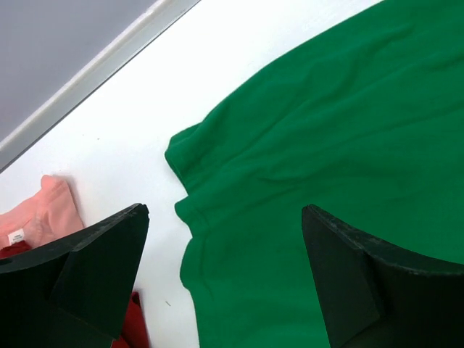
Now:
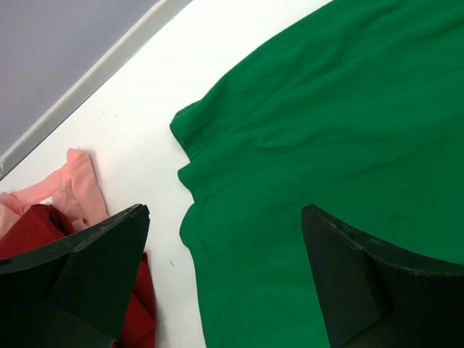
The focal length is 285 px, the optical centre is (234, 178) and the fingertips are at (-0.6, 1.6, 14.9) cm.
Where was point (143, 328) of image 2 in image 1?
out of view
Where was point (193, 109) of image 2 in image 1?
[192, 136]
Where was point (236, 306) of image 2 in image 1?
out of view
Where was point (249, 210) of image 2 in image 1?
[256, 247]
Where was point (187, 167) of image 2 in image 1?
[186, 199]
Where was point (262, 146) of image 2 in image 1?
[268, 178]
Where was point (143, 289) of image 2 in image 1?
[134, 332]
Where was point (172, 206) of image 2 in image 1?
[169, 243]
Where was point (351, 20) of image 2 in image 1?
[362, 44]
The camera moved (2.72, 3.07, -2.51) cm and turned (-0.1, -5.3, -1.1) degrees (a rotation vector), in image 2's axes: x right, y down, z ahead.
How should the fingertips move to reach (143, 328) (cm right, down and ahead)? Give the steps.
In image 1: out of view, so can't triangulate
Depth by eye ≈ 29.4 cm
Right of the camera ≈ -9.5 cm
Down from the camera ≈ 15.7 cm
From the fingertips = (right, down, depth) − fingertips = (-9.5, 15.7, 29.4) − (-0.6, 1.6, 14.9) = (-8.9, 14.1, 14.5) cm
If I closed now, would that point be between the fingertips? no
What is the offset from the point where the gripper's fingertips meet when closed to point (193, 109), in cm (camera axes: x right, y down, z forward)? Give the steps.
In image 1: (192, 136)
Lens distortion: small
Corrected for the turn = (192, 136) rotated by (0.1, 5.3, 1.1) degrees = (219, 135)
Parallax in x = 219 − 193 = 26 px
Pixels from centre = 219 − 234 = -15 px
Depth = (focal length × move right − pixels from centre × move ahead) ÷ parallax = (285 × 2.72 − (-15) × (-2.51)) ÷ 26 = (775.2 − 37.65) ÷ 26 = 737.55 ÷ 26 = 28.4 cm
Right of the camera = (x − centre x) × depth ÷ focal length = (193 − 234) × 28.4 ÷ 285 = -4.1 cm
Down from the camera = (y − centre y) × depth ÷ focal length = (109 − 178) × 28.4 ÷ 285 = -6.9 cm
From the fingertips = (right, down, depth) − fingertips = (-4.1, -6.9, 28.4) − (-0.6, 1.6, 14.9) = (-3.5, -8.5, 13.5) cm
If I closed now, would that point be between the fingertips? no
